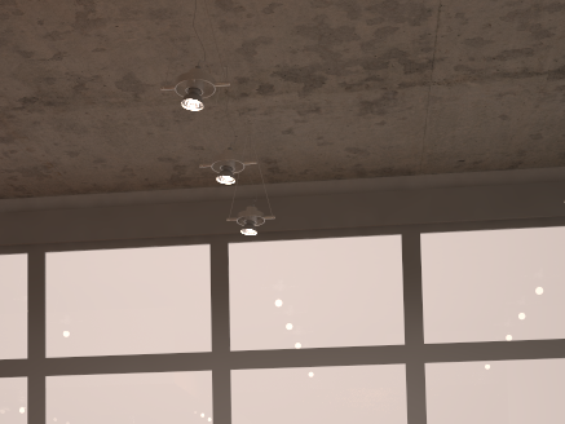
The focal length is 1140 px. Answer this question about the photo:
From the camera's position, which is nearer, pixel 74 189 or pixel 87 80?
pixel 87 80

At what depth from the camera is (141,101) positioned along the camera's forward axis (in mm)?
5074

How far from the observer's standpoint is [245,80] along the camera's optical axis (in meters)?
4.90

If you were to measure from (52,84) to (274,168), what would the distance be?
60.1 inches

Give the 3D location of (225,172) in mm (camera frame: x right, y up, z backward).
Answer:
(-225, 150, -4582)

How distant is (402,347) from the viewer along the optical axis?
19.6 ft

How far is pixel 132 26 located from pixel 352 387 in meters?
2.43

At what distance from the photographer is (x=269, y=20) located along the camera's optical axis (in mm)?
4356

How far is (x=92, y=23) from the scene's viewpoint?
433 cm

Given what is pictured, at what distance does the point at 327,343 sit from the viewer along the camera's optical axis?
6.03 m

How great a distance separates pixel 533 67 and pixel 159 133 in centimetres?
171

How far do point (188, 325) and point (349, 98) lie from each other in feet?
5.44

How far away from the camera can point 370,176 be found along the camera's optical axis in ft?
20.4

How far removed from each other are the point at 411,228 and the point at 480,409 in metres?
1.02

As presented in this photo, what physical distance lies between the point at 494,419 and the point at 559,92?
170 cm

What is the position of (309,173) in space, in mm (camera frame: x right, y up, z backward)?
(140, 191, -6143)

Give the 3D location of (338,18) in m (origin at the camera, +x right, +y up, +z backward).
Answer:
(0.20, 0.69, -4.37)

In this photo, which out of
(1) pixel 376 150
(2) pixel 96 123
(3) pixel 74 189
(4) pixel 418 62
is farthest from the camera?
(3) pixel 74 189

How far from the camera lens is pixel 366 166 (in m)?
6.05

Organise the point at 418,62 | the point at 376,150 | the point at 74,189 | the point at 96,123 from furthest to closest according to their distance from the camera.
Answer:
the point at 74,189 > the point at 376,150 > the point at 96,123 > the point at 418,62

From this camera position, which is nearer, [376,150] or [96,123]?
[96,123]

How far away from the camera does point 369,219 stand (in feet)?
20.1

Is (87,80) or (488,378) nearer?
(87,80)
